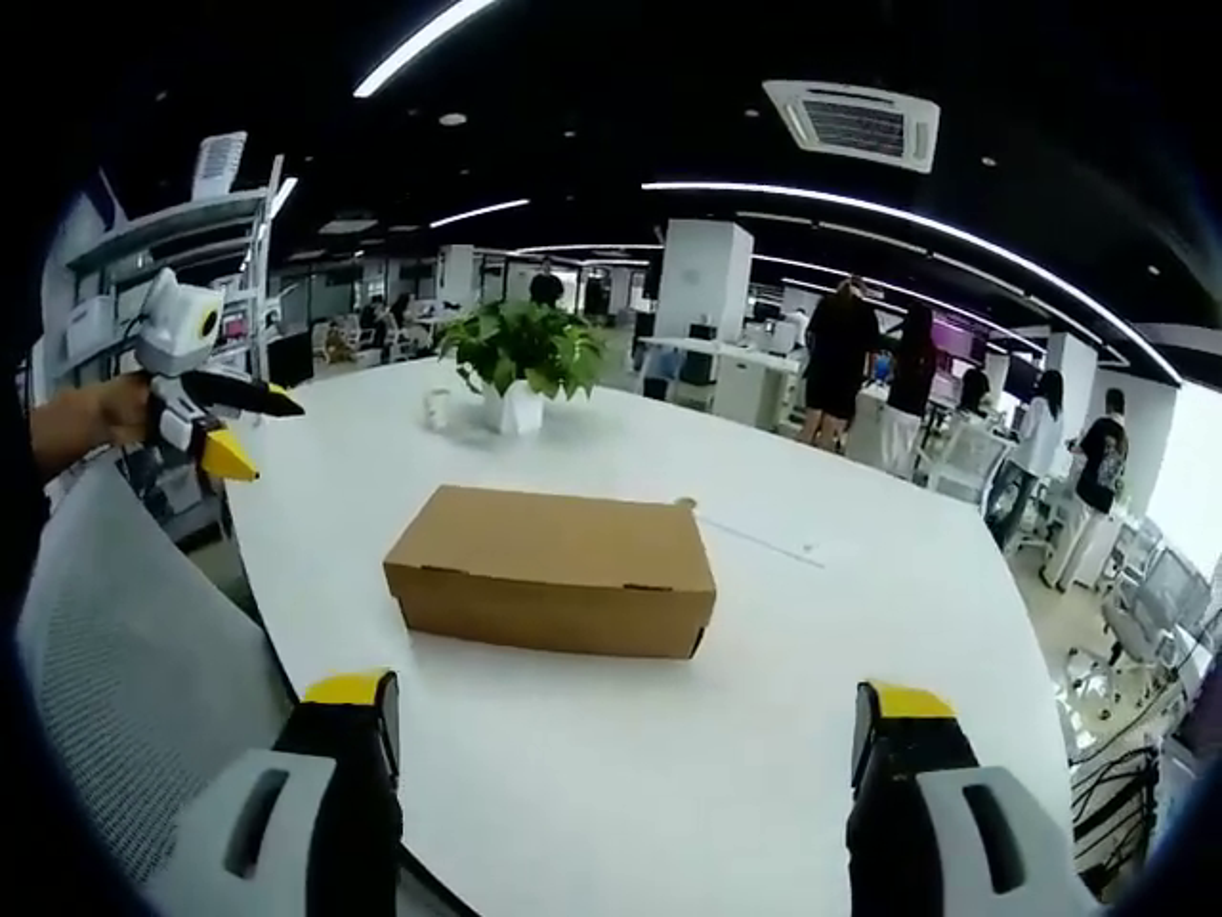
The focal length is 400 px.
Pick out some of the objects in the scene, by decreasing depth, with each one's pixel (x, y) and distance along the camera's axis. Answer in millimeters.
1. white desk: [751, 384]; 3169 mm
2. white flower pot: [520, 411]; 870 mm
3. white cup: [438, 402]; 859 mm
4. green potted plant: [516, 356]; 771 mm
5. brown cardboard box: [506, 568]; 330 mm
6. white desk: [716, 784]; 250 mm

